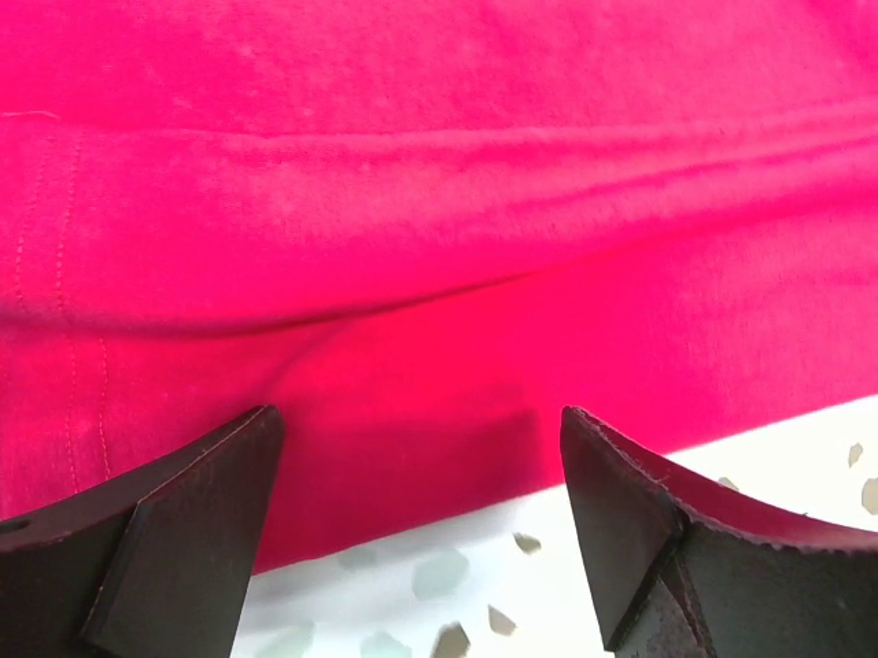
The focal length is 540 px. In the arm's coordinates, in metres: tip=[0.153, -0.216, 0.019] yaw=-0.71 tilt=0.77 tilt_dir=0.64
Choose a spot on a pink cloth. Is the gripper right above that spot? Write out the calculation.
Pink cloth: at (421, 226)
Going straight down, the gripper lands at: (414, 416)
Offset right in the image: about 0.001 m
Offset up in the image: about 0.052 m
Image right, in the arm's axes = (cos(yaw), sin(yaw)) = (cos(-0.71), sin(-0.71)) = (0.758, -0.652)
Image up, in the arm's axes = (-sin(yaw), cos(yaw)) = (0.652, 0.758)
Move = offset right * image right + offset up * image up = 0.001 * (0.758, -0.652) + 0.052 * (0.652, 0.758) = (0.035, 0.039) m
New position = tip + move = (0.153, -0.216) + (0.035, 0.039) = (0.188, -0.177) m
Distance to move = sqrt(0.035^2 + 0.039^2) = 0.052 m
Lined up (within 0.02 m)? 0.052 >= 0.02, so no
